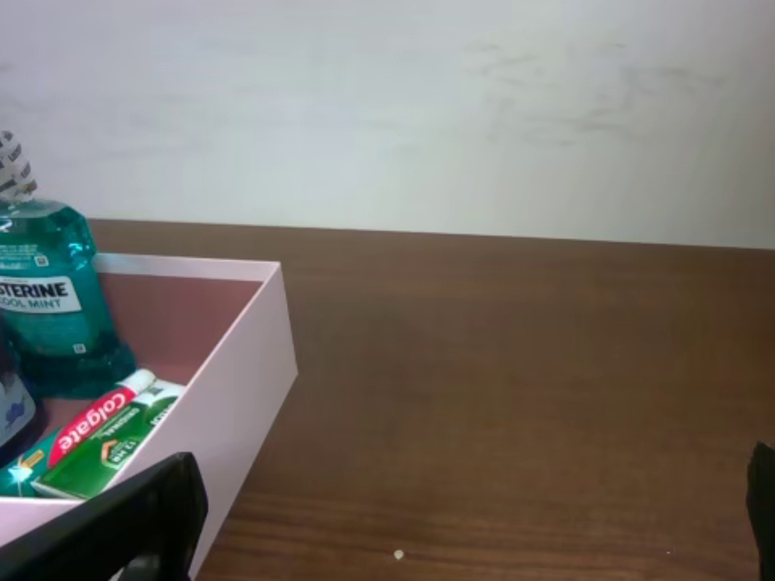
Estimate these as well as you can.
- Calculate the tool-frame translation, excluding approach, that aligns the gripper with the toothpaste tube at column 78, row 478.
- 19.5 cm left, 12.9 cm down
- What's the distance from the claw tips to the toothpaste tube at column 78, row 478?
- 26.8 cm
